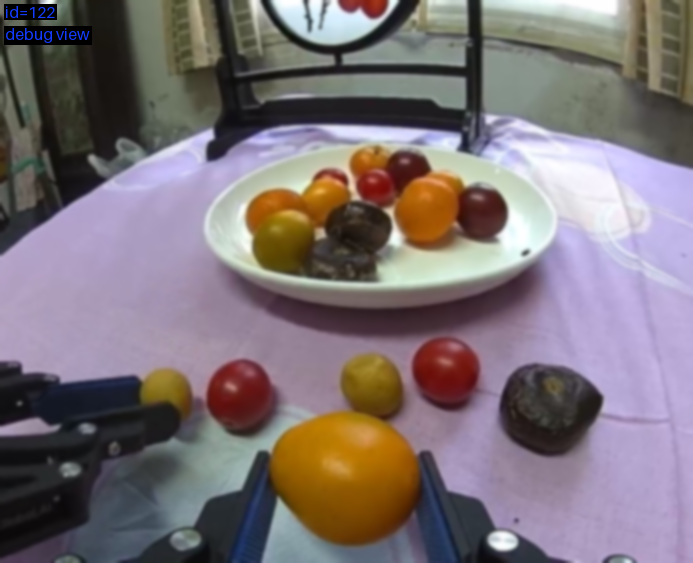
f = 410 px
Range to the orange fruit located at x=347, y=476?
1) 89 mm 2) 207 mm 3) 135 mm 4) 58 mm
1
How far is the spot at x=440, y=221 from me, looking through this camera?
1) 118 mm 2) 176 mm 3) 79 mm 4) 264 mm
4
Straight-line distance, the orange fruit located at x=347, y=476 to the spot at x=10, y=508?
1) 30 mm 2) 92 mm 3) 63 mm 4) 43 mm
2
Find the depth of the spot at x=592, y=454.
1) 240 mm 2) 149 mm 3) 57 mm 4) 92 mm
2
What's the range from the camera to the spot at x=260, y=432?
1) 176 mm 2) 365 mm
1
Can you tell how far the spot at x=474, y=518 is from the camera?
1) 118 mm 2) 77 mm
2
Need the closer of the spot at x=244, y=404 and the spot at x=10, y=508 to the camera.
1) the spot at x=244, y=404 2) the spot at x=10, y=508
2
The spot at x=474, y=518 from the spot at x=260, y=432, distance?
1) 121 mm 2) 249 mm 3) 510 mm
1
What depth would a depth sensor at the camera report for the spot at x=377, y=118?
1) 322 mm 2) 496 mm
2
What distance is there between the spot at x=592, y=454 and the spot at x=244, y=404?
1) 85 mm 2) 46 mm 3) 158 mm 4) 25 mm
3
